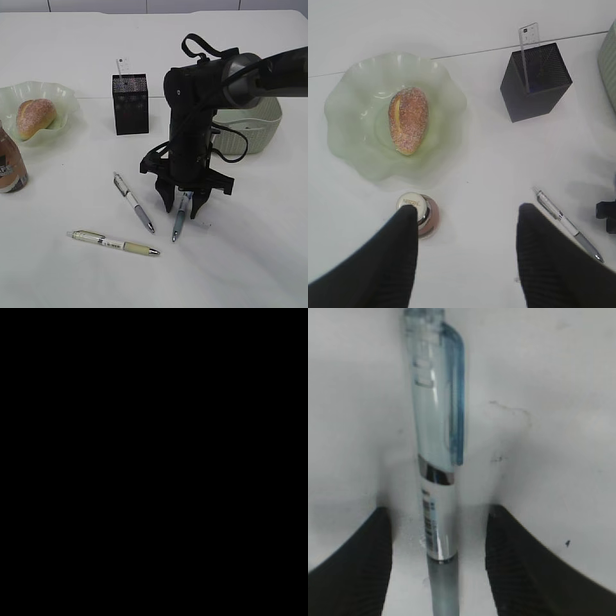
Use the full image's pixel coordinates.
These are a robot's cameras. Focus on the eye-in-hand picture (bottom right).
Input: Work out how much the end effector should move sideways and vertically to point at the pale blue pen near (x=435, y=462). Give it in meters. Use signs: + is right and up.
Output: [0.000, 0.029]
